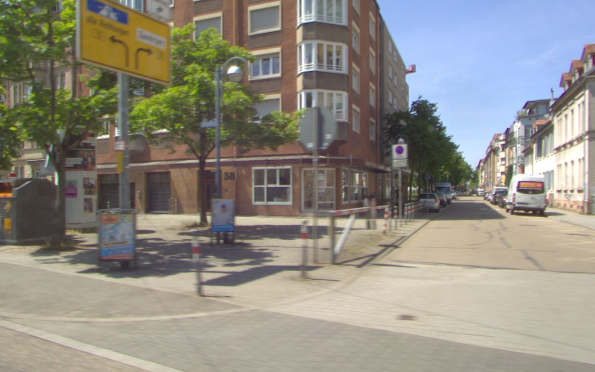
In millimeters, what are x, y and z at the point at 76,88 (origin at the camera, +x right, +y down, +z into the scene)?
(-5760, -2431, 11368)

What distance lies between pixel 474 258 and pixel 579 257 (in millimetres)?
2388

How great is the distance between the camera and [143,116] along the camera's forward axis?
1574cm

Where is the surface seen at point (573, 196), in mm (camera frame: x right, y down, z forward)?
(19553, 722, 33833)

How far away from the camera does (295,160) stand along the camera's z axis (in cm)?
2510

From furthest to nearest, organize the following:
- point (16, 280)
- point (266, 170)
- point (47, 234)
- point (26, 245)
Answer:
1. point (266, 170)
2. point (47, 234)
3. point (26, 245)
4. point (16, 280)

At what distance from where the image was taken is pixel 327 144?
9.56 metres

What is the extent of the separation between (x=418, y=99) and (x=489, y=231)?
27585mm

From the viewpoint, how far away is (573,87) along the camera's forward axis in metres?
32.5

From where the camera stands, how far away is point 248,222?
21.4 m

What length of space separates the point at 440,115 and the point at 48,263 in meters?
40.7

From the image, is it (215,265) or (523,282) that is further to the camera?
(215,265)

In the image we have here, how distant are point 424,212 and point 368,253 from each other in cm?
2119

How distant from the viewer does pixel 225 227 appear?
12173 mm

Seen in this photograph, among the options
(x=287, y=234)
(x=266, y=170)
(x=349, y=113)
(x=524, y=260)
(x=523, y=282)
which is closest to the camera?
(x=523, y=282)

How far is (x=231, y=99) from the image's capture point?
1461 cm

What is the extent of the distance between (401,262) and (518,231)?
34.3ft

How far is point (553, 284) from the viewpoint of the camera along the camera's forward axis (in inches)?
306

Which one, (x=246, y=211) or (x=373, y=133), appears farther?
(x=373, y=133)

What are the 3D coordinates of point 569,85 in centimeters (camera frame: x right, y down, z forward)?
(2143, -764, 3780)

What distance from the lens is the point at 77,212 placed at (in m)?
15.2

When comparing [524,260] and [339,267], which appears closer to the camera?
[339,267]

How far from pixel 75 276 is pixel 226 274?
8.99ft
